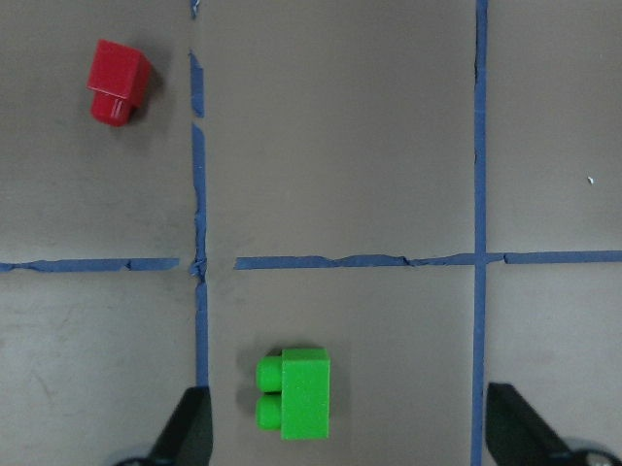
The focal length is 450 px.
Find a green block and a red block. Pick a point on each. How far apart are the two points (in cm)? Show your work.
Green block: pixel (294, 378), depth: about 35.1 cm
Red block: pixel (120, 70), depth: about 32.9 cm
Offset across the image: about 26.4 cm
Depth offset = 35.1 - 32.9 = 2.2 cm
Total distance = sqrt(offset across the image^2 + depth offset^2) = sqrt(26.4^2 + 2.2^2) = 26.5 cm
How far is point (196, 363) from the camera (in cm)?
37.8
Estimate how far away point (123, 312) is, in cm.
37.1
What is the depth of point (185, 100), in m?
0.365
